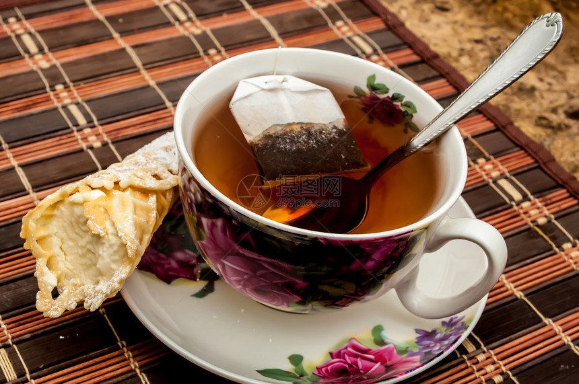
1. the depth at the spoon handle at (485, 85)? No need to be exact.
About 265 mm.
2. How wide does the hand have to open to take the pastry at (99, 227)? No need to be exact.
It's about 34 mm across.
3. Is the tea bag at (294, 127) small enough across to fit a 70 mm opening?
yes
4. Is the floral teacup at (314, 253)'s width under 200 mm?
yes
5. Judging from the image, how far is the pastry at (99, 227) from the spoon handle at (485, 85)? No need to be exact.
The distance is about 129 mm.
